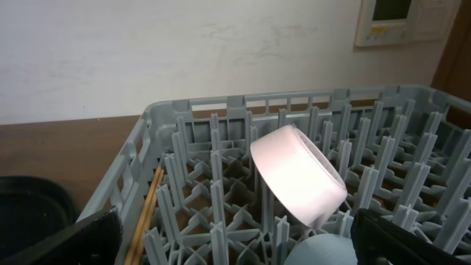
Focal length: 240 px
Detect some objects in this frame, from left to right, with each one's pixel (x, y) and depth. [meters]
- black tray: [32, 209], 0.341 m
- wooden chopstick: [138, 253], 0.250 m
- wooden chopstick: [150, 196], 0.319 m
- white cup: [302, 179], 0.220 m
- white wall control panel: [380, 22], 0.553 m
- gray dish rack: [398, 155], 0.384 m

